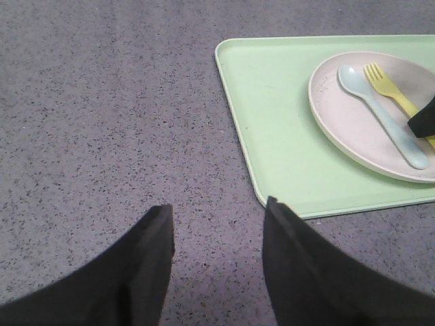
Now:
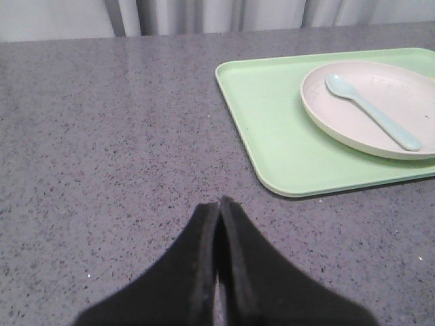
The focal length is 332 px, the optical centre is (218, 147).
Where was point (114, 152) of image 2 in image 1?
[98, 149]
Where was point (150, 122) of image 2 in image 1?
[140, 112]
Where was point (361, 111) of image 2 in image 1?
[369, 114]
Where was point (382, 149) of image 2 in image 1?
[389, 171]
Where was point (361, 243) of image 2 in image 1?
hidden
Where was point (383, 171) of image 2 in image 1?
[385, 191]
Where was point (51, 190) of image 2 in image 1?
[27, 194]
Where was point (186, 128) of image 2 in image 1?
[180, 122]
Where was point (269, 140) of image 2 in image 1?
[269, 144]
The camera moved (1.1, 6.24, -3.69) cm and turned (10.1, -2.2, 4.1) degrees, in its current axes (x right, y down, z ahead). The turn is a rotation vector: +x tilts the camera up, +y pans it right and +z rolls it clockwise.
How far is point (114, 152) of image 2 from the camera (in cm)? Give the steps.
In image 1: (98, 149)
Lens distortion: small
Without the rotation = (98, 149) rotated by (-10.1, 2.2, -4.1) degrees = (113, 216)
Shift in y = 216 − 152 = 64 px
Pixels from centre = 216 − 147 = 69 px
Depth = (focal length × move down − pixels from centre × move ahead) / shift = (332 × 6.24 − 69 × (-3.69)) / 64 = (2071.68 − (-254.61)) / 64 = 2326.29 / 64 = 36.3 cm
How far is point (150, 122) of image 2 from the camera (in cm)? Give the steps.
In image 1: (140, 112)
Lens distortion: small
Without the rotation = (140, 112) rotated by (-10.1, 2.2, -4.1) degrees = (153, 176)
Shift in y = 176 − 122 = 54 px
Pixels from centre = 176 − 147 = 29 px
Depth = (focal length × move down − pixels from centre × move ahead) / shift = (332 × 6.24 − 29 × (-3.69)) / 54 = (2071.68 − (-107.01)) / 54 = 2178.69 / 54 = 40.3 cm
